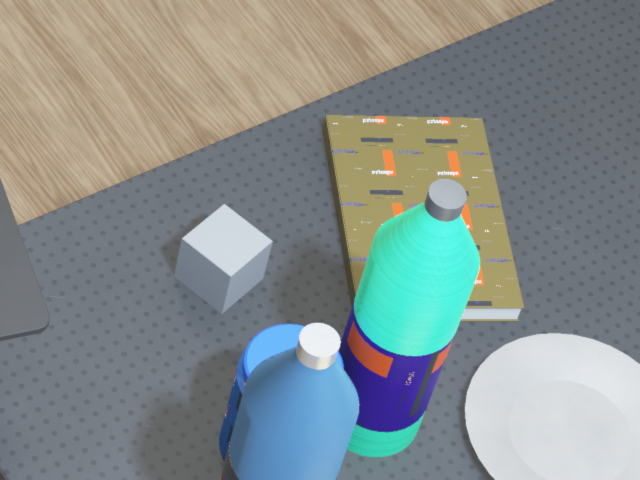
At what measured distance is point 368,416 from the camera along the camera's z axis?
1.864 m

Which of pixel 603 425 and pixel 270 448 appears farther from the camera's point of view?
pixel 603 425

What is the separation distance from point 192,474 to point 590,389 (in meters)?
0.379

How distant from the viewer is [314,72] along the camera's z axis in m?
3.208

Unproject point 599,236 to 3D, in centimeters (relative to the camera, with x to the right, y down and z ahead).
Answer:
(26.8, -0.3, 211.1)

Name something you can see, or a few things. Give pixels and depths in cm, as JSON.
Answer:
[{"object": "bottle", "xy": [407, 317], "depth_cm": 175.1}]

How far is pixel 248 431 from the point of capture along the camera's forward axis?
1643 mm

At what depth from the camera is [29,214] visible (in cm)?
295.7

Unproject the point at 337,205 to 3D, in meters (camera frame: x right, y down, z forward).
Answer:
(0.016, -0.032, 2.064)

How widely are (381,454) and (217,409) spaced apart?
0.484 feet

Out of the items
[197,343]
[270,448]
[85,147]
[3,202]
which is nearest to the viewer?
[270,448]

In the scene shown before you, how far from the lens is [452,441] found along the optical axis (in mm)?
1935

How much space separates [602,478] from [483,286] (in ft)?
0.696

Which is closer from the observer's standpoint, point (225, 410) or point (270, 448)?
point (270, 448)

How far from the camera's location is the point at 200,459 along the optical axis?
1878 mm

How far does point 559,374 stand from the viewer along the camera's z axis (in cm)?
199.3

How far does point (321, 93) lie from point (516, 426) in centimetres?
130.0

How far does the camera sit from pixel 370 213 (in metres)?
2.050
